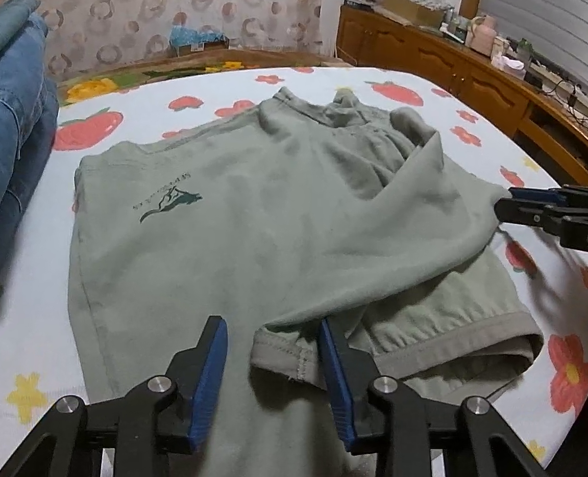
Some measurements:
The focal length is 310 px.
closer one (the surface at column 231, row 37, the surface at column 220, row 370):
the surface at column 220, row 370
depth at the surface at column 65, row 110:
10.4 inches
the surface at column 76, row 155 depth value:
8.2 inches
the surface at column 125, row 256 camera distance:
5.7 inches
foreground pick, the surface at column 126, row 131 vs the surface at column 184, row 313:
the surface at column 184, row 313
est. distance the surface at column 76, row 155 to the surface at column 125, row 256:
5.5 inches
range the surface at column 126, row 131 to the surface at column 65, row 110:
4.9 inches
